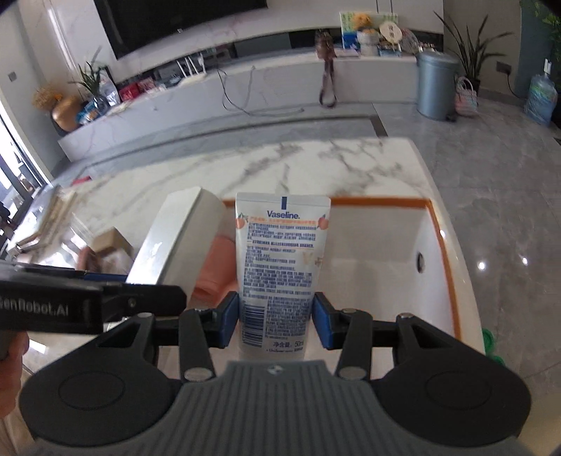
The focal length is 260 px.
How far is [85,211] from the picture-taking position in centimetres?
57.9

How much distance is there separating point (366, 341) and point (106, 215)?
0.645 meters

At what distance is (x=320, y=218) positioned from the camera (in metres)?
0.135

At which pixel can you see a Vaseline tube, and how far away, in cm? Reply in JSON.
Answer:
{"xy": [281, 253], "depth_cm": 14.0}

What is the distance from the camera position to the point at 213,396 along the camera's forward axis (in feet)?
0.157

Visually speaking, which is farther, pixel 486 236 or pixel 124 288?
pixel 486 236

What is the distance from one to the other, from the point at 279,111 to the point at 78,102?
195.3 centimetres

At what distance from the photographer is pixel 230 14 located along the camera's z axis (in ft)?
3.987

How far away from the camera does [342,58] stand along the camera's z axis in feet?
4.293

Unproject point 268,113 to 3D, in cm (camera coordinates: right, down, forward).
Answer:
(-5.9, -79.9, 158.1)

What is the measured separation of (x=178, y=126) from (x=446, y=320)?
2.019 meters

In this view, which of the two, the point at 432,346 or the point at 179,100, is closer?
the point at 432,346

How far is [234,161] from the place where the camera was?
0.551 meters

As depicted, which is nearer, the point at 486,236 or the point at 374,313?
the point at 374,313

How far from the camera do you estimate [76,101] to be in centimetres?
166.8

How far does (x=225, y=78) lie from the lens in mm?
1452

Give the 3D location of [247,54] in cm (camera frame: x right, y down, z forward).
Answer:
(-21.0, -129.8, 154.5)

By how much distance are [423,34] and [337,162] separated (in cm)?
168.3
